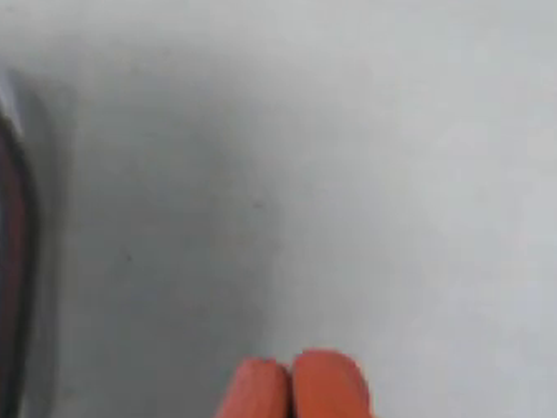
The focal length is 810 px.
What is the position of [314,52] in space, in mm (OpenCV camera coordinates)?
(10, -45, 233)

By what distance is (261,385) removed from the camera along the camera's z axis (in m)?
0.104

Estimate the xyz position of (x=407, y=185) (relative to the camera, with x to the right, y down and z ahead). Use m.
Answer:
(0.037, -0.007, 0.235)

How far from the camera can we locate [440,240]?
236 mm

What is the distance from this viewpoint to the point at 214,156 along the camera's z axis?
237mm

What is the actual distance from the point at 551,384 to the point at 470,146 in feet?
0.240

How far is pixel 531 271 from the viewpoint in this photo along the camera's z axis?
235 mm

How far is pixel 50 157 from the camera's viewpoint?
0.239 metres

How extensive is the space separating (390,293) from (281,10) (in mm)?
88

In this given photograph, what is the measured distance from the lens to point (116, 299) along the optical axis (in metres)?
0.242

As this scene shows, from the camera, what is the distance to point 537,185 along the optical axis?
0.765ft

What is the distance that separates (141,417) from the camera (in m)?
0.244

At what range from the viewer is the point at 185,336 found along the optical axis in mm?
242

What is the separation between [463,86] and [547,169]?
3.4 centimetres

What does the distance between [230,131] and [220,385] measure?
75mm

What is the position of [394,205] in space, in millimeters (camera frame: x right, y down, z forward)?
(34, -1, 236)

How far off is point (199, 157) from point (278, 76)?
33mm
